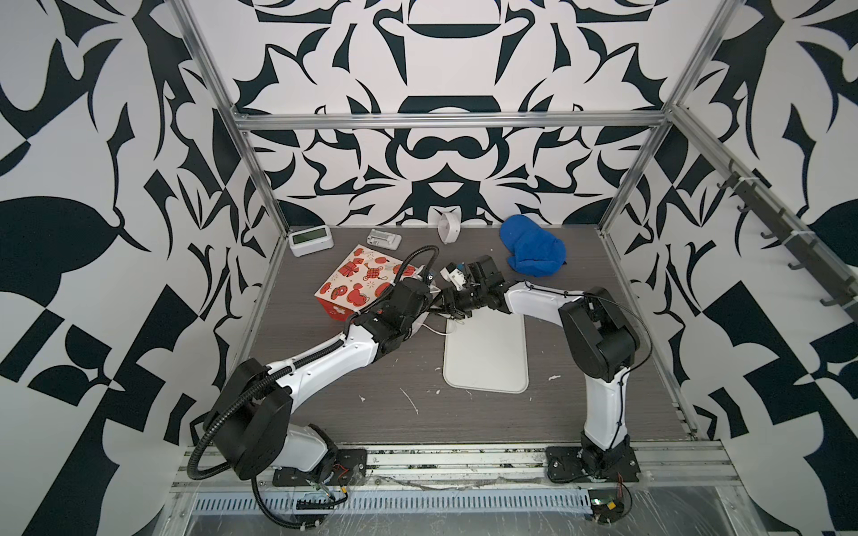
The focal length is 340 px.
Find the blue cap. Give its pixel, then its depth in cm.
(529, 245), 112.2 cm
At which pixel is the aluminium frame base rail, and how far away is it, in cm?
(379, 479), 73.7 cm
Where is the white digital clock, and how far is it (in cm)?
(301, 243), 112.0 cm
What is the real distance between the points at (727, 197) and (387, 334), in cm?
81.3
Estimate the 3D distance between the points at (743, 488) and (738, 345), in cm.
30.9
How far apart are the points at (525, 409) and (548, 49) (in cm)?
88.3
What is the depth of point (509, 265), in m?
1.11
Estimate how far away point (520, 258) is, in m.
1.08
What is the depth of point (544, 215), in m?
1.25
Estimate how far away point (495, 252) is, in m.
1.16
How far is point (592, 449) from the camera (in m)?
0.67
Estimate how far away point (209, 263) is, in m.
0.87
